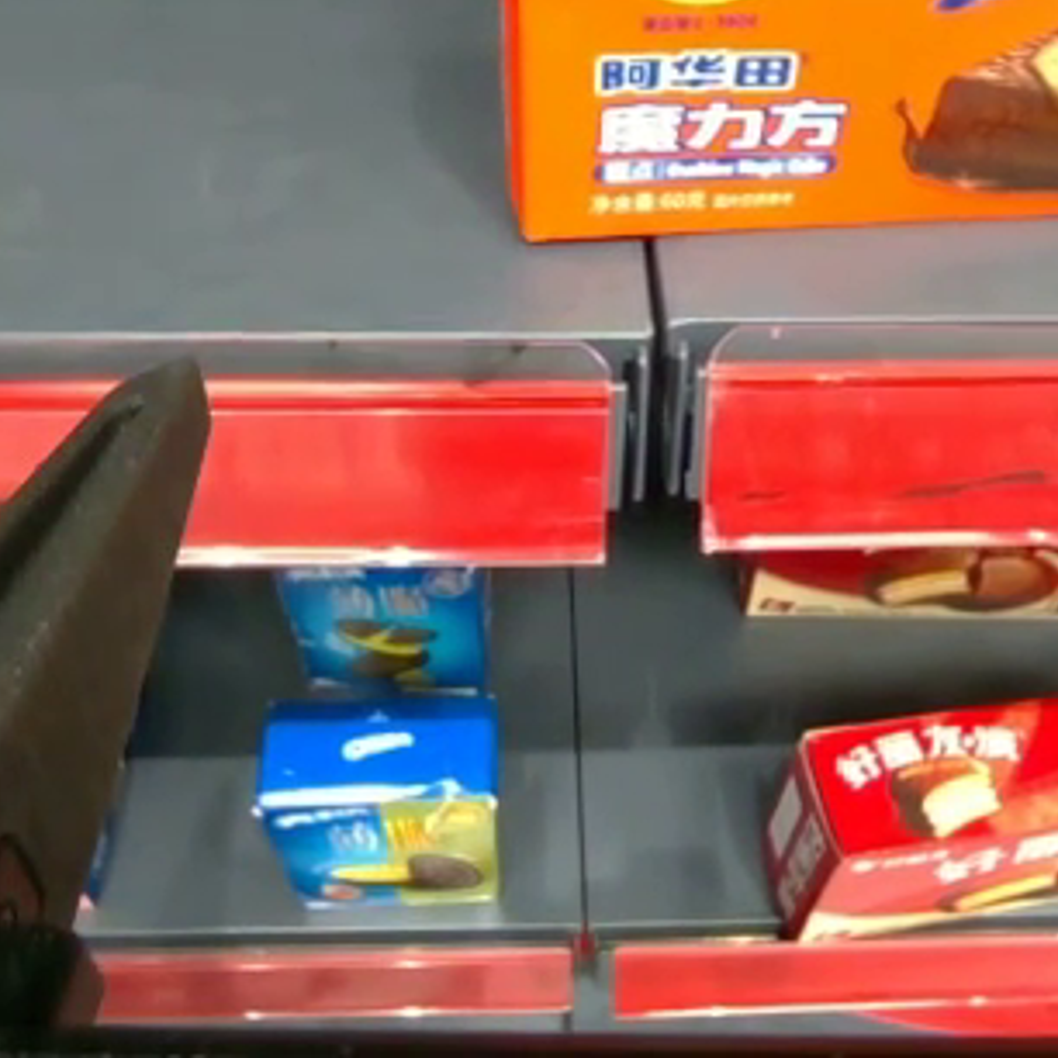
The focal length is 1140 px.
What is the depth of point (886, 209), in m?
0.243
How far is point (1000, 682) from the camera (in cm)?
60.8
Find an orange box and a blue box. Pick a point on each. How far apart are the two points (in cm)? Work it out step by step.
Orange box: at (869, 19), depth ≈ 20.8 cm
Blue box: at (378, 765), depth ≈ 45.6 cm
Gap in the image plane ≈ 24.8 cm
Depth gap = 45.6 - 20.8 = 24.8 cm
Distance = √(gap in the image plane² + depth gap²) = √(24.8² + 24.8²) = 35.1 cm
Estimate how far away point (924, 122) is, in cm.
22.7
